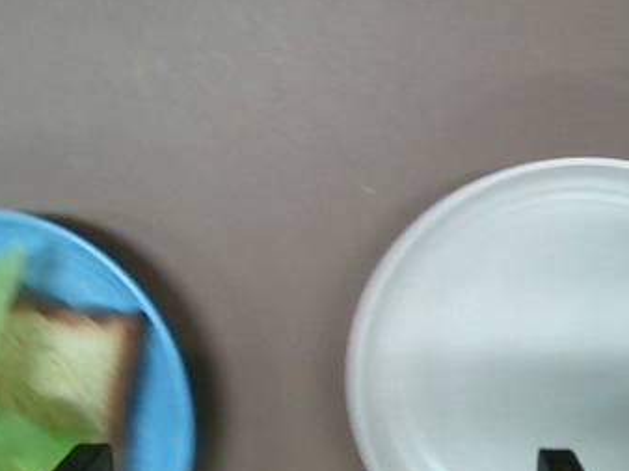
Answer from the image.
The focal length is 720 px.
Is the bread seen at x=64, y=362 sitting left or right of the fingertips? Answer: Looks like left.
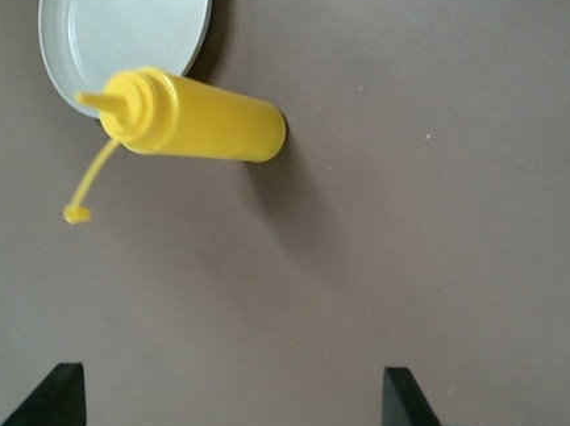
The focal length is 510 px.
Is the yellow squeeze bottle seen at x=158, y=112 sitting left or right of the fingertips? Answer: Looks like left.
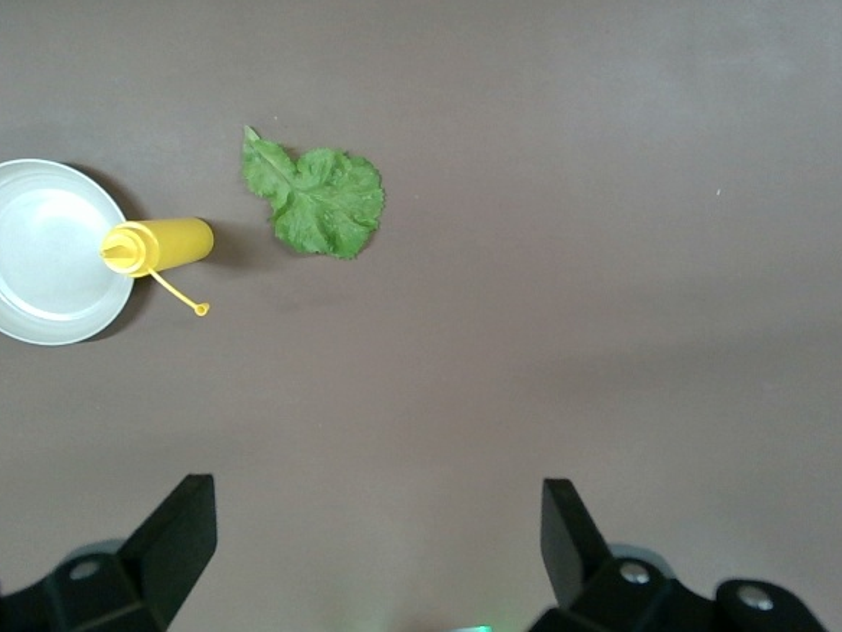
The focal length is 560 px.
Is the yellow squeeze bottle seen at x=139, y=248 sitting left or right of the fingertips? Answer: Looks like left.
